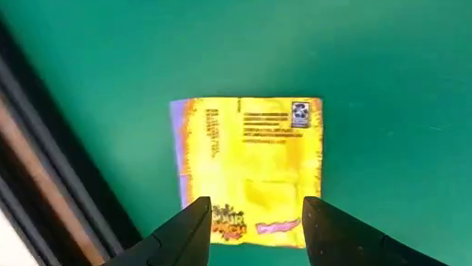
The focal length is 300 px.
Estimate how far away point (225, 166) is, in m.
0.156
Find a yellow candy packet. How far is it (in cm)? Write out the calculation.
Location: (250, 166)
Opposite edges: (246, 97), (246, 243)
Span in the image = 243 − 97 = 146 px
Physical span ≈ 7.9 cm
Distance = focal length × physical span ÷ span in the image = 300 × 7.9 ÷ 146 = 16.2 cm
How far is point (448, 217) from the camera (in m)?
0.143
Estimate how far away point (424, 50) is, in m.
0.126
